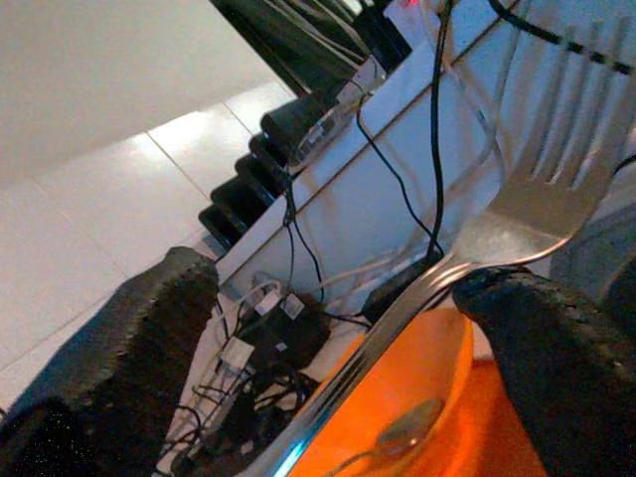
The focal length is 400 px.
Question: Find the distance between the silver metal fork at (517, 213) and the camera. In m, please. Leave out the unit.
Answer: 0.110

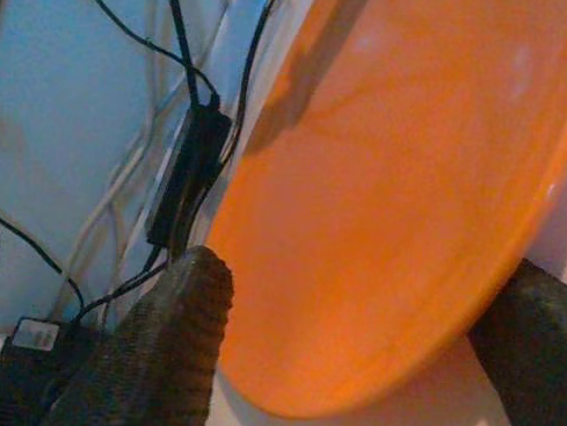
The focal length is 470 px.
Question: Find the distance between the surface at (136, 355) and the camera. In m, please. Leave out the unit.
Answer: 0.068

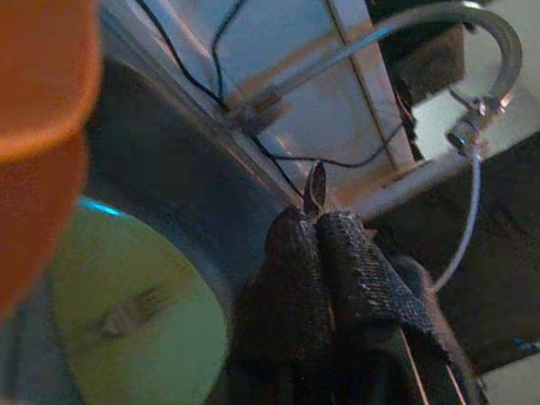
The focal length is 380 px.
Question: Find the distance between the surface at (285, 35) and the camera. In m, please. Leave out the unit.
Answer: 0.500

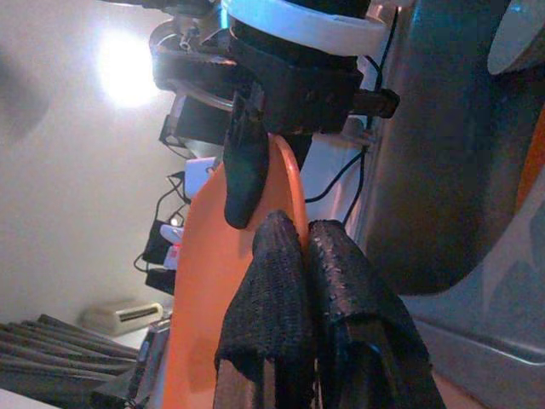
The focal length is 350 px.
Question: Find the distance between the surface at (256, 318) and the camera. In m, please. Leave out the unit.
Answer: 0.062

